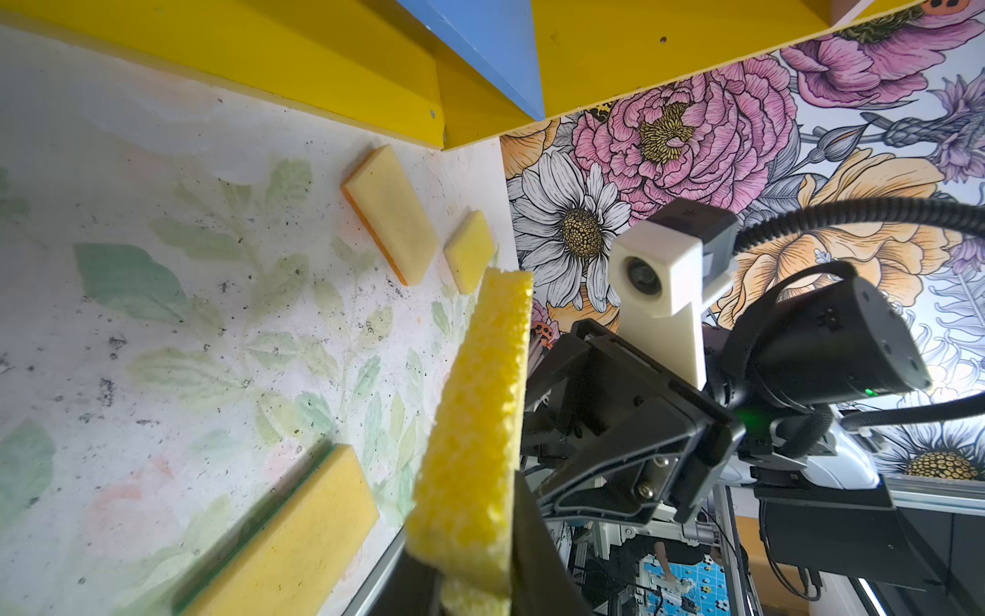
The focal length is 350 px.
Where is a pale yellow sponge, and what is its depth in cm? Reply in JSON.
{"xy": [459, 520], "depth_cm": 5.6}
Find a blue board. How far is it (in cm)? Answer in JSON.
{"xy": [487, 29], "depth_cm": 25.7}
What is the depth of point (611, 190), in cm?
71.2
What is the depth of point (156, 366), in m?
0.180
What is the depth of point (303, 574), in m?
0.221
